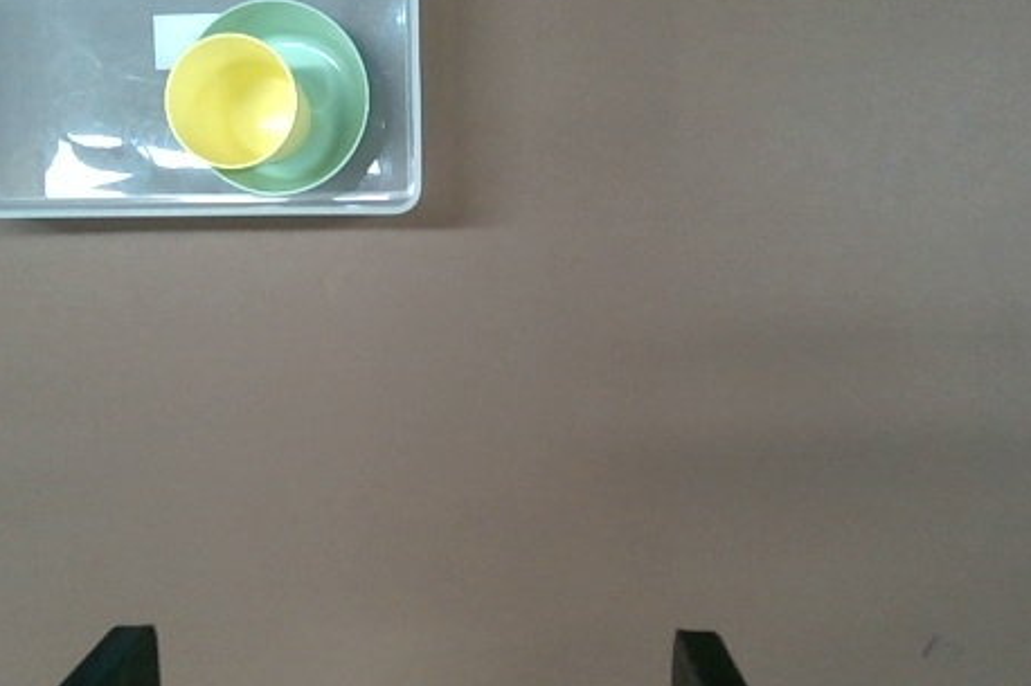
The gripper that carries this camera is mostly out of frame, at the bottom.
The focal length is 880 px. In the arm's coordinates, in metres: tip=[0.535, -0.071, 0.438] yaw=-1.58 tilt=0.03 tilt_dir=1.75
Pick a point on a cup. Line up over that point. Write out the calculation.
Cup: pixel (235, 106)
Spot straight below the gripper: (478, 383)
Gap right in the picture ≈ -0.141 m
Gap up in the picture ≈ 0.179 m
Picture right, in the arm's axes = (cos(yaw), sin(yaw)) = (cos(-1.58), sin(-1.58)) = (-0.009, -1.000)
Picture up, in the arm's axes = (-sin(yaw), cos(yaw)) = (1.000, -0.009)
Move = gap right * picture right + gap up * picture up = -0.141 * (-0.009, -1.000) + 0.179 * (1.000, -0.009) = (0.180, 0.139) m
Target = tip + move = (0.535, -0.071) + (0.180, 0.139) = (0.715, 0.068) m
Distance to move = sqrt(0.180^2 + 0.139^2) = 0.227 m
Lined up before moving (within 0.02 m)? 0.227 >= 0.02, so no
